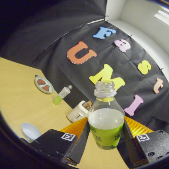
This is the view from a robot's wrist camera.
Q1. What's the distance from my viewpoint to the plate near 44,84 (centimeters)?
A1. About 64.8 cm.

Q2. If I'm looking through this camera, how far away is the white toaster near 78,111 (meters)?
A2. 0.500 m or so.

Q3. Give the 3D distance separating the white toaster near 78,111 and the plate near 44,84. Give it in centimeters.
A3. 43.4 cm

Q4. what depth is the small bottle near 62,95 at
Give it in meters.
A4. I'd say 0.570 m.

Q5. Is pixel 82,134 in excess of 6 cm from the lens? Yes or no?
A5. yes

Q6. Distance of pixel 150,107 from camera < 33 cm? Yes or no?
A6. no

